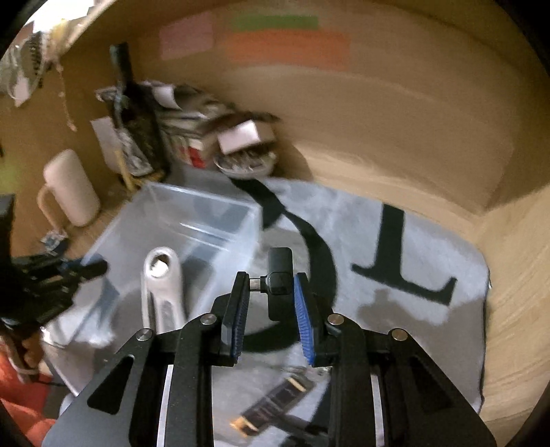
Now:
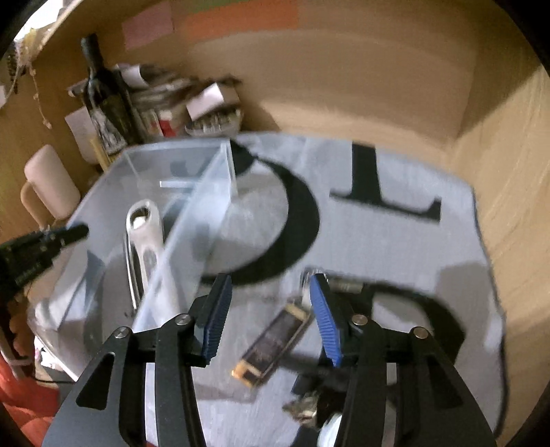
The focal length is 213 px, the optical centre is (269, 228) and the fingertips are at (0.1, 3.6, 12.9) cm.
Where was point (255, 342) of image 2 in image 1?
[256, 403]
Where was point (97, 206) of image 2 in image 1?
[117, 239]
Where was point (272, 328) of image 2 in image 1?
[273, 393]
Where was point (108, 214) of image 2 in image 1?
[128, 245]
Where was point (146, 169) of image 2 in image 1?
[170, 207]
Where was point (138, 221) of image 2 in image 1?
[158, 270]
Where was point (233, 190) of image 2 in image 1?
[257, 248]
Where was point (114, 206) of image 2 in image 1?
[134, 237]
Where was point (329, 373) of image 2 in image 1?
[314, 437]
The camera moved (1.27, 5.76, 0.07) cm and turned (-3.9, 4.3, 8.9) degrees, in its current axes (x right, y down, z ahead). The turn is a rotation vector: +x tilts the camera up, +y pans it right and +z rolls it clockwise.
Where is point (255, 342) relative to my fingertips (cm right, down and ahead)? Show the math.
In image 1: (256, 403)
Lens distortion: too large to triangulate
Depth ≈ 15.6 cm
Right of the camera ≈ -1.1 cm
Down from the camera ≈ 9.4 cm
Offset = (right, down, depth) − fingertips = (-1.1, 9.4, 15.6) − (0.1, 3.6, 12.9) = (-1.2, 5.8, 2.7) cm
Is that point where the fingertips would close? no
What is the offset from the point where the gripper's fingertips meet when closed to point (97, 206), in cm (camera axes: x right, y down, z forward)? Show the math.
In image 1: (117, 239)
Lens distortion: too large to triangulate
Depth ≈ 19.7 cm
Right of the camera ≈ -21.1 cm
Down from the camera ≈ -2.7 cm
Offset = (right, down, depth) − fingertips = (-21.1, -2.7, 19.7) − (0.1, 3.6, 12.9) = (-21.2, -6.3, 6.8) cm
Is that point where the fingertips would close? no
